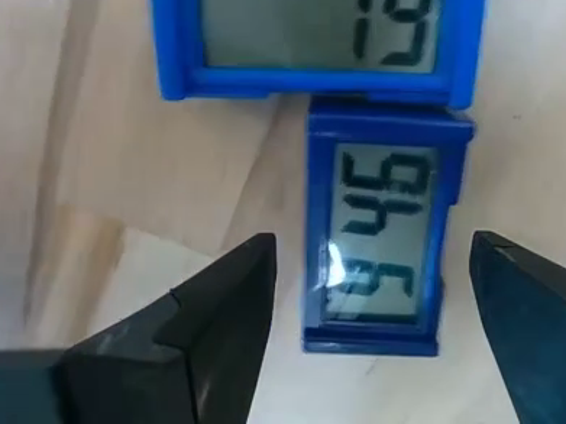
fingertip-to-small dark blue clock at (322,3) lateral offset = left 0.012 m
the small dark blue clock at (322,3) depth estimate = 0.089 m
